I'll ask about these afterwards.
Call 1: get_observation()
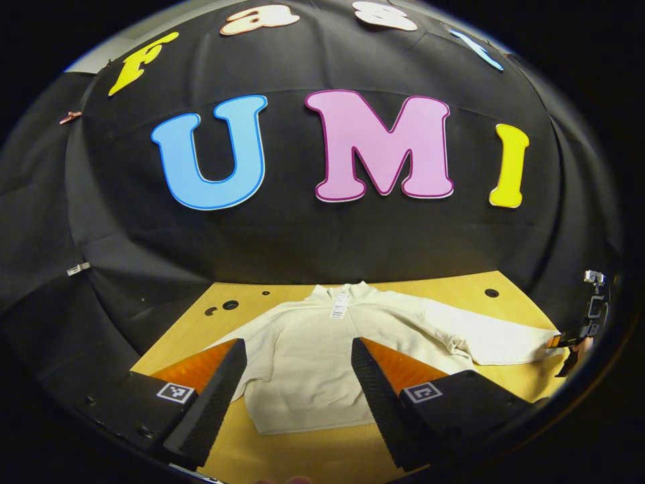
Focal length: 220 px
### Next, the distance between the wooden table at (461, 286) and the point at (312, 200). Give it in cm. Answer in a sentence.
I get 57.5 cm.

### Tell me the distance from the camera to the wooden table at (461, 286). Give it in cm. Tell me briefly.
Around 59.8 cm.

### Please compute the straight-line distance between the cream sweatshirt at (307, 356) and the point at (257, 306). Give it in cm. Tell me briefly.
Roughly 25.9 cm.

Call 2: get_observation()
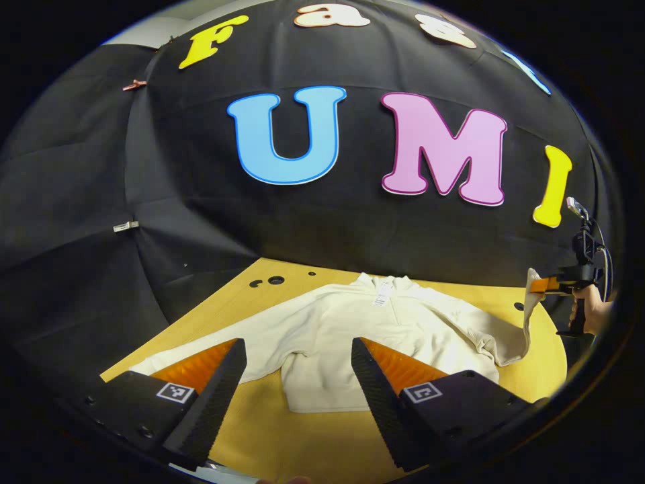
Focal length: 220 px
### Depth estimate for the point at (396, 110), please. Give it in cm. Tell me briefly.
Approximately 41.1 cm.

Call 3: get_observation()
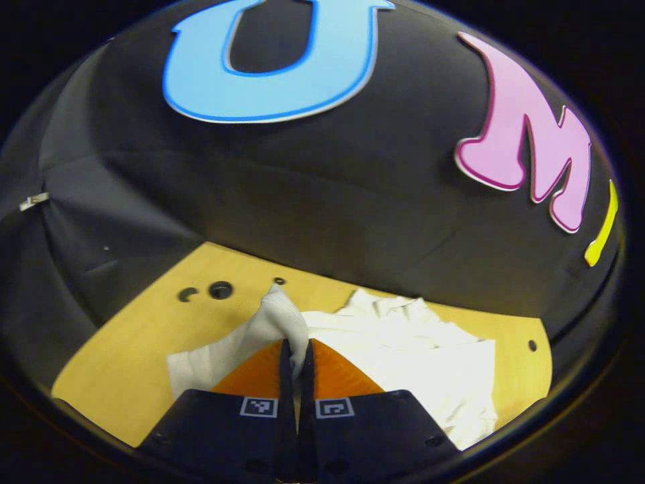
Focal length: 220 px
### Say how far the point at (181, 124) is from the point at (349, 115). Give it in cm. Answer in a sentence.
It comes to 24.4 cm.

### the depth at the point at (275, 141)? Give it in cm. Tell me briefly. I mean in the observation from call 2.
Looks like 51.4 cm.

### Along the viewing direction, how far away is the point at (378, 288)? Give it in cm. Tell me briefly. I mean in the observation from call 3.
Approximately 43.0 cm.

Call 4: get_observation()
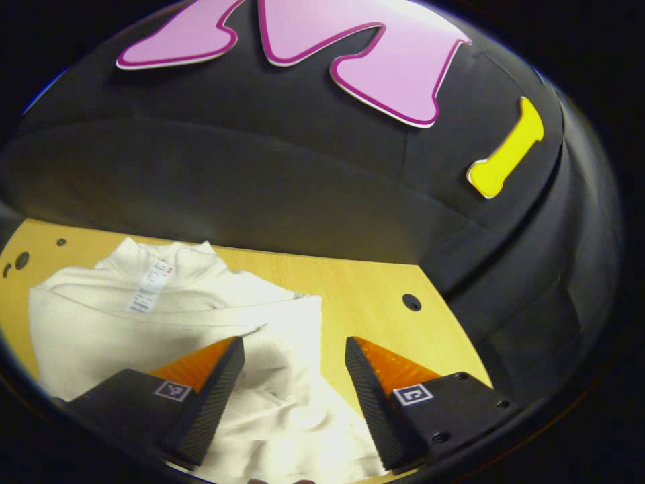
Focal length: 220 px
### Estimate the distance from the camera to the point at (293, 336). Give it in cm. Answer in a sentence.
I'd say 26.5 cm.

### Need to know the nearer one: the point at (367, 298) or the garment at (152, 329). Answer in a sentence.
The garment at (152, 329) sits closer.

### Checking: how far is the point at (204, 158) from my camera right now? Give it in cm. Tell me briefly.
About 18.9 cm.

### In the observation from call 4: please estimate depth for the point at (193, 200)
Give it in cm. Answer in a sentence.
I'd say 23.8 cm.

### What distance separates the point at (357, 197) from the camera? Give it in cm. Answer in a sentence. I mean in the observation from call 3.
I'd say 27.8 cm.

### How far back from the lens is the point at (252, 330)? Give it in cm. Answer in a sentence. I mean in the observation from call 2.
It's roughly 43.6 cm from the lens.

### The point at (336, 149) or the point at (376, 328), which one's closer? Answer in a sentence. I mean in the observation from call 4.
It looks like the point at (336, 149) is nearer.

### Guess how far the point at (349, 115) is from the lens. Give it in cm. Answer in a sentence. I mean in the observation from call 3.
That's 19.9 cm.

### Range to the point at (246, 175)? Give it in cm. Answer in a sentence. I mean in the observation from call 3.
I'd say 28.5 cm.

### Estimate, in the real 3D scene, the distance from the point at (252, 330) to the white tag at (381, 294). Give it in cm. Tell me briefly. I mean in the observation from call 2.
Best guess: 36.1 cm.

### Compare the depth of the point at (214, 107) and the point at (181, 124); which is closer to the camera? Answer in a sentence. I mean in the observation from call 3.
It looks like the point at (214, 107) is nearer.

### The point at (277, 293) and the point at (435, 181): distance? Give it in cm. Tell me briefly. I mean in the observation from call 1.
Just about 58.2 cm.

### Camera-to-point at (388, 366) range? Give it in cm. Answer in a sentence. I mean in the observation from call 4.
It's about 9.7 cm away.

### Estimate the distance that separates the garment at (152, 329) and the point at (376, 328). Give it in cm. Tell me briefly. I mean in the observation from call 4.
Around 35.3 cm.

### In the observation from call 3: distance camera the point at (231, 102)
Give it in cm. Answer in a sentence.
The point at (231, 102) sits about 19.1 cm away.

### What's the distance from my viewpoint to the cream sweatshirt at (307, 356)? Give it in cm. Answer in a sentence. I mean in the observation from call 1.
It's about 38.1 cm away.

